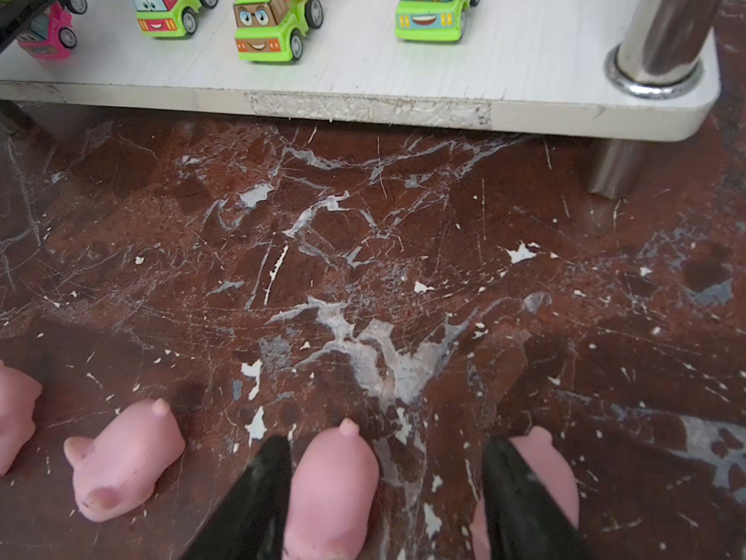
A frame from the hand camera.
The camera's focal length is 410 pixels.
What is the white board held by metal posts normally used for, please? Holding or displaying items
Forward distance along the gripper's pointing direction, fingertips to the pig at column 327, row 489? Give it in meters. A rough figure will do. About 0.03 meters
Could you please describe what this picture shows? Several small pink pig figures lie on a worn reddish-brown marbled surface, with colourful toy vehicles on a white shelf above them and dark gripper fingers at the bottom edge.
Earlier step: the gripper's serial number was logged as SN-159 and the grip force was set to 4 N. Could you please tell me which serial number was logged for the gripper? SN-159
